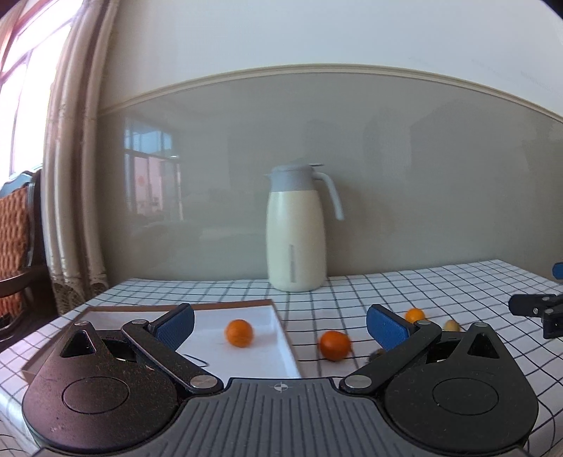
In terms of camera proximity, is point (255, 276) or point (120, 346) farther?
point (255, 276)

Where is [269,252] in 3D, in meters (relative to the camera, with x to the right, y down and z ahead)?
(-0.028, 0.021, 0.589)

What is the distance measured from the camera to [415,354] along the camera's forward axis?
7.2 centimetres

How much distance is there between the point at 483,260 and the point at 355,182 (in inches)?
19.34

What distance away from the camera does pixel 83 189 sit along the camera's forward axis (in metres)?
0.600

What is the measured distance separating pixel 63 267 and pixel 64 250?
0.052 m

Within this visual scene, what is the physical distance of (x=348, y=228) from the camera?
66.2 centimetres

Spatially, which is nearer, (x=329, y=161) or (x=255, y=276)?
(x=329, y=161)

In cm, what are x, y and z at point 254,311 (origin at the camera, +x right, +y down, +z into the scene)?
(-4.3, 10.9, 40.9)

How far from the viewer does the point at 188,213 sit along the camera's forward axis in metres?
0.683

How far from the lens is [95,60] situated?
20.94 inches

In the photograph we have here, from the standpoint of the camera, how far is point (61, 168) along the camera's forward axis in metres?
0.538

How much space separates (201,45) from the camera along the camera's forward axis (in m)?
0.612

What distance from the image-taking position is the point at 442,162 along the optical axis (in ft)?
2.025

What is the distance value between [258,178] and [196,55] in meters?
0.451

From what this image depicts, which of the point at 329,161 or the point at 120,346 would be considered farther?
the point at 329,161

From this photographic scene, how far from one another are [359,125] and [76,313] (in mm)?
821

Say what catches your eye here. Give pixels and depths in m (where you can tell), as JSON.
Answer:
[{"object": "box", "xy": [267, 357], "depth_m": 0.325}, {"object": "wooden chair", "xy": [17, 239]}, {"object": "curtain", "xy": [73, 175], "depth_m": 0.581}]
